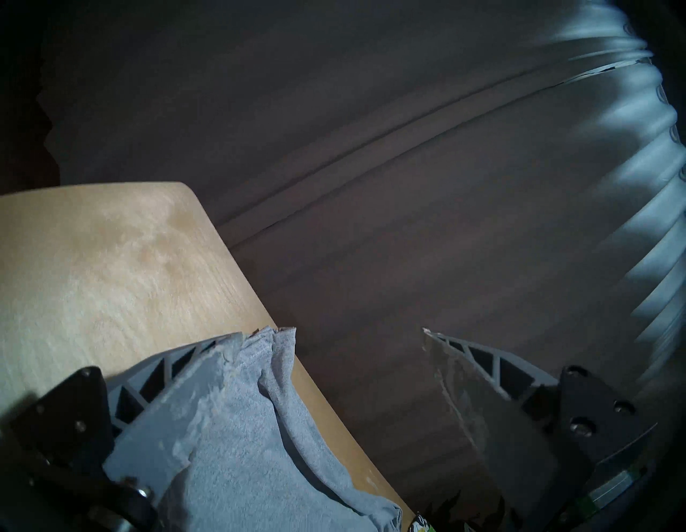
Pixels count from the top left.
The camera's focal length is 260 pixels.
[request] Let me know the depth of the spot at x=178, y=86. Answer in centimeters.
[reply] 68.2
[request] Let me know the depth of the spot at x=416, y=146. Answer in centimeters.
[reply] 76.0
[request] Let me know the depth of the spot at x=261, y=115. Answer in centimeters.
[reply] 72.1
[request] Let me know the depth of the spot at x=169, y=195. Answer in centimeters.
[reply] 24.7
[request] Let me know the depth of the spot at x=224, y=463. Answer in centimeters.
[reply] 15.7
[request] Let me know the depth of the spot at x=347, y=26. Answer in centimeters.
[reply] 65.1
